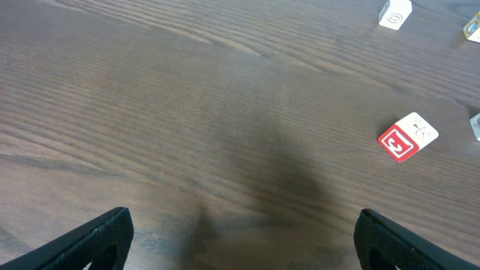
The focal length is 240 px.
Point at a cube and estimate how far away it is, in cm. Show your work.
Pixel: (410, 134)
Edges: (396, 123), (419, 150)
Apparent size = √((419 − 396)² + (150 − 123)²) = 35 px
Physical size ≈ 2.9 cm
Depth = focal length × physical size ÷ apparent size = 240 × 2.9 ÷ 35 = 19.9 cm
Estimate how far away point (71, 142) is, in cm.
20.3
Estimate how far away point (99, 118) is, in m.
0.218
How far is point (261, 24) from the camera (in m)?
0.322
